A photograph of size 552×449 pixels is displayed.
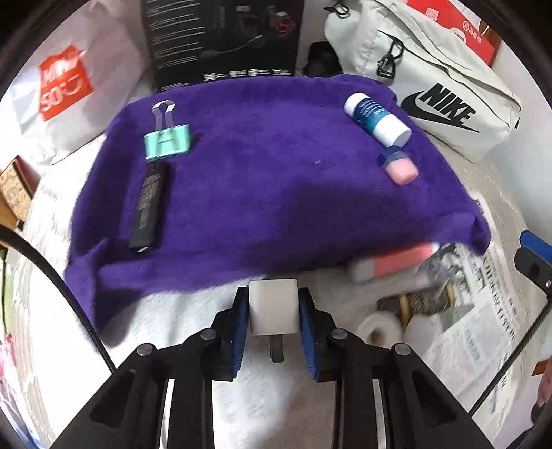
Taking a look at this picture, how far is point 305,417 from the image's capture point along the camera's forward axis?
0.309 ft

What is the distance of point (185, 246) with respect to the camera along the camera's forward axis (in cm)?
13.3

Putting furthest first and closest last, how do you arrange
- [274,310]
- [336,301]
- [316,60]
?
[316,60] → [336,301] → [274,310]

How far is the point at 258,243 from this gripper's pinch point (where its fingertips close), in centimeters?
3.4

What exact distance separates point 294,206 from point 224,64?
241mm

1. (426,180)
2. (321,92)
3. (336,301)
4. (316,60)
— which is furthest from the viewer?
(316,60)

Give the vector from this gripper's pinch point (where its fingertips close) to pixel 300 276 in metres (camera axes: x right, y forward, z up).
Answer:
(0.018, 0.003, 0.012)

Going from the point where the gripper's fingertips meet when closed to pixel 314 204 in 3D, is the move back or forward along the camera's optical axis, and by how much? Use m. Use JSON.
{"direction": "forward", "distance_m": 0.023}

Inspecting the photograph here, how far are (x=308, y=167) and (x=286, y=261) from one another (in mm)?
96

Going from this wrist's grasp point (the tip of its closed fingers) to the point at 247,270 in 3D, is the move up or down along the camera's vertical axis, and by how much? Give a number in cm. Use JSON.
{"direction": "up", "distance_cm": 1.9}

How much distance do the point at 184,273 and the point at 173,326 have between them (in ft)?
0.151

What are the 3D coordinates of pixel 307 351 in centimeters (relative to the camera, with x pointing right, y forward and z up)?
(1.5, 8.2, -4.8)

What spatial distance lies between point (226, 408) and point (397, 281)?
145 mm

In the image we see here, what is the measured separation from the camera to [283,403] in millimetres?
99

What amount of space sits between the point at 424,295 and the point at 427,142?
162 mm

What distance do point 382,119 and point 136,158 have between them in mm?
251

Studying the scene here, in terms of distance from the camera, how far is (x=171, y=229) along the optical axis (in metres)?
0.138

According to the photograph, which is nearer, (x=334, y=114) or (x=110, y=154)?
(x=110, y=154)

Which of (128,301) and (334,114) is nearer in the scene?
(128,301)

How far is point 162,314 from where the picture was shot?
11.8 centimetres

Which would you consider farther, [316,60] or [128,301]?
[316,60]

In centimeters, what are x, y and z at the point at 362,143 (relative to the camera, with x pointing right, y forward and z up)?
(9.3, 19.0, 10.1)

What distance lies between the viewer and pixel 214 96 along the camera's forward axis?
0.619ft

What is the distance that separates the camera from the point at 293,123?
195 mm

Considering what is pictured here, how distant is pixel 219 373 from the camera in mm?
65

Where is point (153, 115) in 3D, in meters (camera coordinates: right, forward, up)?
(-0.133, 0.179, 0.139)

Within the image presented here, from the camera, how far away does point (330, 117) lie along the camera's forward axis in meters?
0.206
